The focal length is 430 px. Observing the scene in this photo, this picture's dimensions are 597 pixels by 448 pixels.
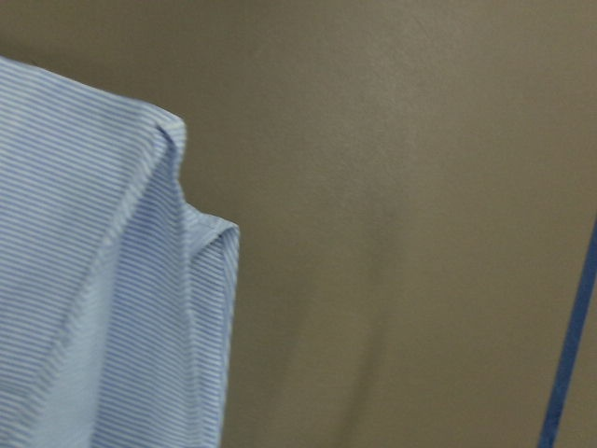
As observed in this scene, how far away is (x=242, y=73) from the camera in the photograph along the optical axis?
0.225 metres

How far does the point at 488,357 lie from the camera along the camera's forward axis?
0.771ft

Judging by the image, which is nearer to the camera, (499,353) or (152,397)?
(152,397)

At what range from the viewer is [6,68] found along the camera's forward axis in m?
0.187

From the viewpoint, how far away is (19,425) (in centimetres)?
17.3

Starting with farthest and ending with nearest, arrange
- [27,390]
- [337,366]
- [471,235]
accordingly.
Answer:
1. [471,235]
2. [337,366]
3. [27,390]

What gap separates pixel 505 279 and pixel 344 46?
6.21 inches

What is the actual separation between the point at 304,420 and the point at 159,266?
103 millimetres

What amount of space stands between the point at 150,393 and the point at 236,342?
0.044m

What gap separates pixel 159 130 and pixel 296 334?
0.117 metres

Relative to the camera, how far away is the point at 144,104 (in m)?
0.195

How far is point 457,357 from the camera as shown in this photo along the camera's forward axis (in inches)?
9.11

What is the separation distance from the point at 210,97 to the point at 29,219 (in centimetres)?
10.1

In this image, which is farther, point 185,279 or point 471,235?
point 471,235

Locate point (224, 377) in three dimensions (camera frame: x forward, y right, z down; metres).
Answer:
(0.205, -0.036, 0.074)

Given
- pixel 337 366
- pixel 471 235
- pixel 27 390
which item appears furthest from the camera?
pixel 471 235

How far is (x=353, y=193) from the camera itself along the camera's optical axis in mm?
230

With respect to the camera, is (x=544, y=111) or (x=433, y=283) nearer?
(x=433, y=283)

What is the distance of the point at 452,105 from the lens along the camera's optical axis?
24.7 cm

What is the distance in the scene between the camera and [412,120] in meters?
0.242

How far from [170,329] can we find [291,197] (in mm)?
87

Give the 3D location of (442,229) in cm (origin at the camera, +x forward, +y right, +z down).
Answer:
(23.8, 7.9, 0.4)

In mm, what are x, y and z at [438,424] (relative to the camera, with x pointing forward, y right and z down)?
(225, 73, 105)
